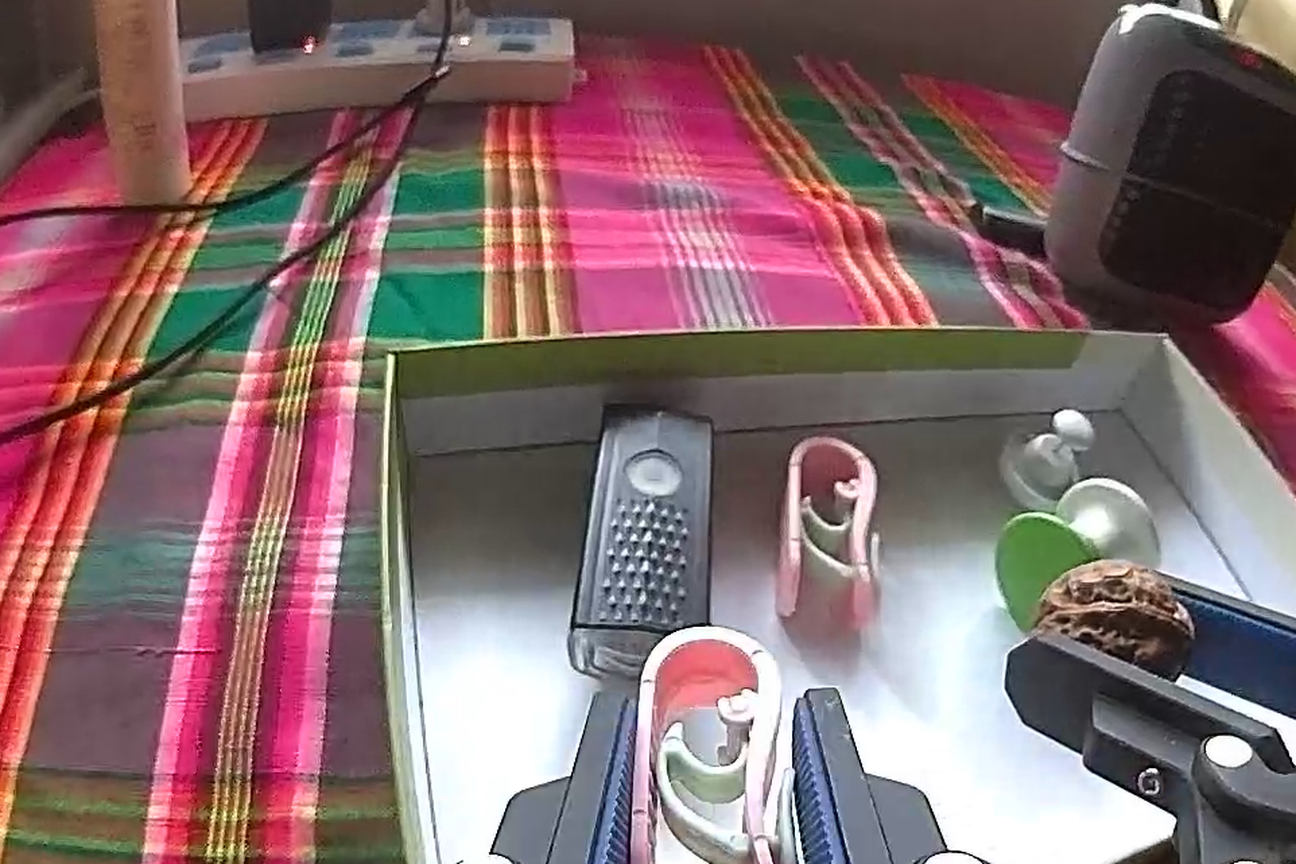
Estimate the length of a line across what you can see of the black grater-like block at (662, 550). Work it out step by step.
Physical size ≈ 2.5 cm
Endpoints: (587, 539), (709, 558)
Apparent size = √((709 - 587)² + (558 - 539)²) = 123 px
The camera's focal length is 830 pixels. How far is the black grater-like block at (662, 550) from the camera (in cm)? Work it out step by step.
Distance = focal length · physical size / apparent size = 830 · 2.5 / 123 = 16.9 cm
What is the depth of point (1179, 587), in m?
0.147
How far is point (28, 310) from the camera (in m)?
0.216
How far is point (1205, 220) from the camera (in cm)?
28.7
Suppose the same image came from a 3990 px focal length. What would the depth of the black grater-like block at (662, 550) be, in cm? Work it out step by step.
Distance = focal length · physical size / apparent size = 3990 · 2.5 / 123 = 81.1 cm
